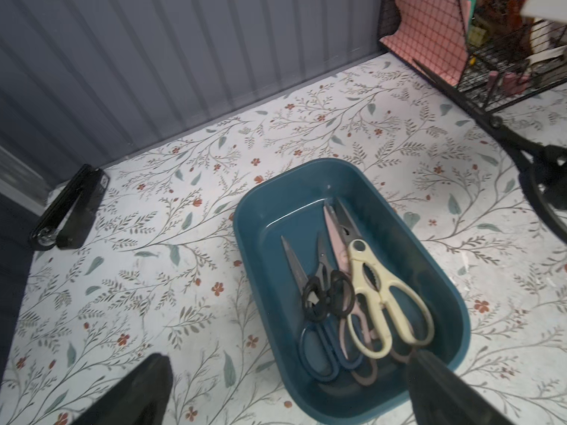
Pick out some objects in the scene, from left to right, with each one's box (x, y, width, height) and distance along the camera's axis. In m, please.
black stapler: [29, 164, 80, 87]; 0.398 m
blue handled scissors: [281, 233, 83, 150]; 0.269 m
pink scissors: [323, 203, 92, 183]; 0.316 m
cream handled scissors: [334, 199, 100, 160]; 0.261 m

